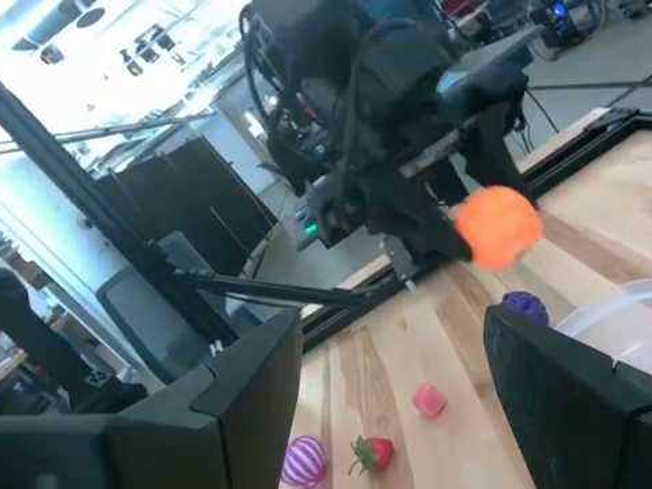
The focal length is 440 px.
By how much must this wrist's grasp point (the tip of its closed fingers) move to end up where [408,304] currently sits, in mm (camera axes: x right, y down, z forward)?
(107, 72, 550)

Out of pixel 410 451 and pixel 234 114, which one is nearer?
pixel 410 451

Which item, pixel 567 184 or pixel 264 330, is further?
pixel 567 184

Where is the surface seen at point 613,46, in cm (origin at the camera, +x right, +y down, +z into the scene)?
(254.9, -175.6, 374.7)

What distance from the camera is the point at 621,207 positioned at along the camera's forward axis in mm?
517

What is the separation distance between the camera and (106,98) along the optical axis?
4180 mm

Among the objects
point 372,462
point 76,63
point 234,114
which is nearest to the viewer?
point 372,462

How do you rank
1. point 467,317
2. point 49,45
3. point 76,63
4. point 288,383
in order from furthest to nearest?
point 76,63 → point 49,45 → point 467,317 → point 288,383

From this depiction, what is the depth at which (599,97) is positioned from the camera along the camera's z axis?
3095 millimetres

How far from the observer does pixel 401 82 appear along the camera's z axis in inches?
10.53

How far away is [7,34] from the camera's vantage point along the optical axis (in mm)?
3185

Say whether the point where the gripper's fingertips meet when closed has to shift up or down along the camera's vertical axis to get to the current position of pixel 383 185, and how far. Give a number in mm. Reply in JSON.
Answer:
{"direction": "up", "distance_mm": 58}

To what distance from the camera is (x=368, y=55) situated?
276 millimetres

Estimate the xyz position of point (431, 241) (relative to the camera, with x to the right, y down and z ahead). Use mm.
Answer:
(71, -2, 291)

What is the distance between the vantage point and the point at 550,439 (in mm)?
75

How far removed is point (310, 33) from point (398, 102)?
0.07 metres

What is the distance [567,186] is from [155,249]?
0.63m

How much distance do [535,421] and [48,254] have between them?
4314 mm

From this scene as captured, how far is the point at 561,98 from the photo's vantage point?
3.55m

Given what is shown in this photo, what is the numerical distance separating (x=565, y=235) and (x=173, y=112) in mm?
4617

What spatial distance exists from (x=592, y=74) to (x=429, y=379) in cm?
403.0

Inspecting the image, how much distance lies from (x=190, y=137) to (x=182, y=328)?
3222mm

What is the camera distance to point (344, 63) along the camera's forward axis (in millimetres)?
312

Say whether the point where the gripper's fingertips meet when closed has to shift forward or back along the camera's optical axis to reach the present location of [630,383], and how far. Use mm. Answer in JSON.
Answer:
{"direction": "back", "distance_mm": 45}

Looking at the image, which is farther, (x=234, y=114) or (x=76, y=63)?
(x=234, y=114)

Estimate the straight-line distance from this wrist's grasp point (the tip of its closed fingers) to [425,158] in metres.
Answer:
0.23

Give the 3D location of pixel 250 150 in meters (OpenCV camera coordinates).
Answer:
(-0.823, -1.039, 4.919)
